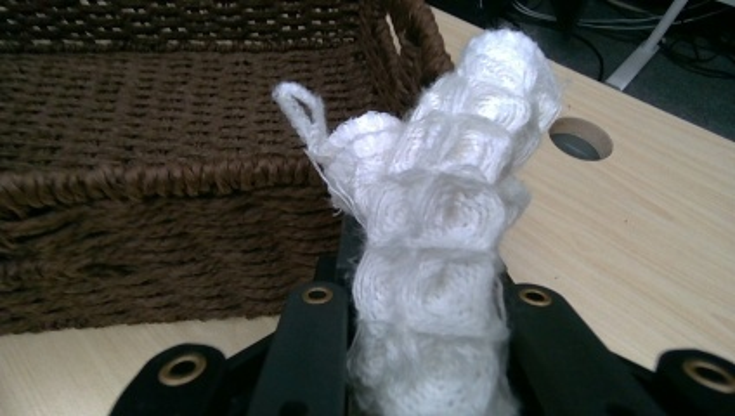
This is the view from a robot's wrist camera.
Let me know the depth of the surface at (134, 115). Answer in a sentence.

That's 28.7 centimetres.

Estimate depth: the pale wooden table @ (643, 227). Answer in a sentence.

Its depth is about 25.0 centimetres.

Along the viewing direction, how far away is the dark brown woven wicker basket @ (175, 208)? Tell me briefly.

11.8 centimetres, roughly.

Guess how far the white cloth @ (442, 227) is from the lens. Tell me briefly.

Maybe 6.9 centimetres.

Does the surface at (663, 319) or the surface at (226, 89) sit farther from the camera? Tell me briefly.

The surface at (226, 89).

